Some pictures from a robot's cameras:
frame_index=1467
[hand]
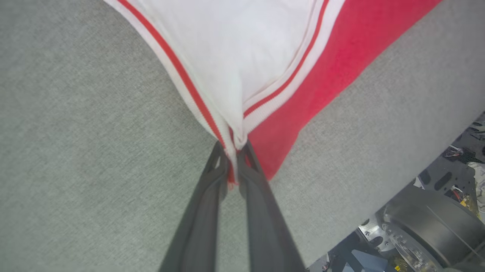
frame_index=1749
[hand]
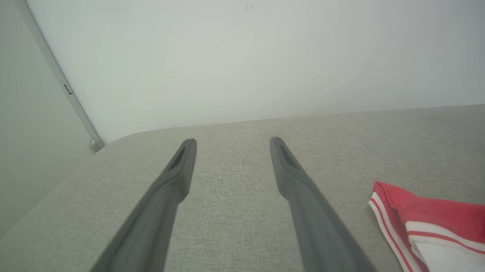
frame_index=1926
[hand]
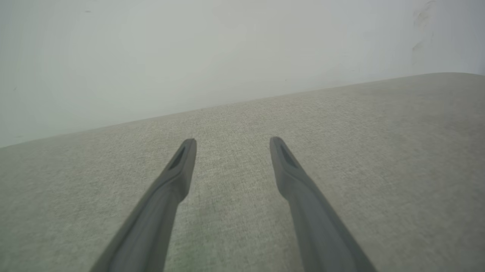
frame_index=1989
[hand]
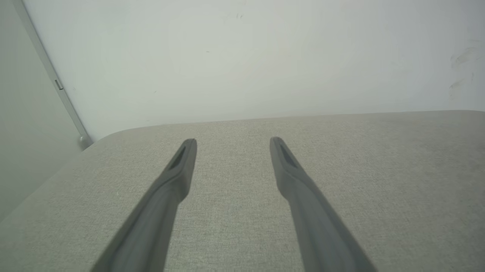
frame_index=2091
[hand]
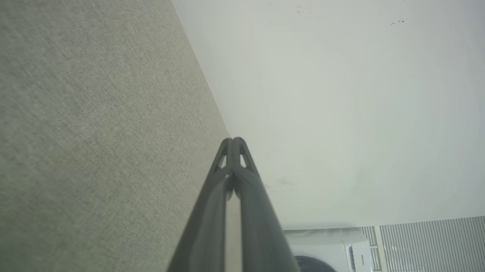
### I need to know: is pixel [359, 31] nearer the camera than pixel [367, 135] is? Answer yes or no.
yes

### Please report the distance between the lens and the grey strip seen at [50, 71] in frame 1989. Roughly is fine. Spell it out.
sixty-one centimetres

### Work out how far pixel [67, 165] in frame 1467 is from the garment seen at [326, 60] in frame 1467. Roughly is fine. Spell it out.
twenty centimetres

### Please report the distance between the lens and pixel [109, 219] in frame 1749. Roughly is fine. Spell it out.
twenty-four centimetres

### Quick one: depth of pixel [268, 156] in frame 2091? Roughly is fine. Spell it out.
eighty-two centimetres

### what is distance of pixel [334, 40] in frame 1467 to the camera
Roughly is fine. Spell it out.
thirteen centimetres

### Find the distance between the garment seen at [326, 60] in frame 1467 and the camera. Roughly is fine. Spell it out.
thirteen centimetres

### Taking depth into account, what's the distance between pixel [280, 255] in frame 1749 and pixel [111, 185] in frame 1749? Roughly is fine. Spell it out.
twenty-nine centimetres

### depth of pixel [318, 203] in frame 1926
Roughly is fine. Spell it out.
seven centimetres

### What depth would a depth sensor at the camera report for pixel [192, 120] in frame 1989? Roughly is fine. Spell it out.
seventy-one centimetres

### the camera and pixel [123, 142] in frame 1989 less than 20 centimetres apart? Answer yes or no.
no

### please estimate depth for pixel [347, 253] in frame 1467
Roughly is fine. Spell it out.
forty-one centimetres

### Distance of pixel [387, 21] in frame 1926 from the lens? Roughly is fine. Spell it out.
fifty centimetres

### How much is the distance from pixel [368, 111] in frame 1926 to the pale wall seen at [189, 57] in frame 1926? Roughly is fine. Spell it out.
thirty-seven centimetres

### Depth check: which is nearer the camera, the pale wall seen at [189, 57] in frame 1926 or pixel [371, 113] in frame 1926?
pixel [371, 113] in frame 1926

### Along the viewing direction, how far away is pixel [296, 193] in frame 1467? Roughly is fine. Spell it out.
sixteen centimetres

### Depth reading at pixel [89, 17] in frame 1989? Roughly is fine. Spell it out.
fifty-five centimetres

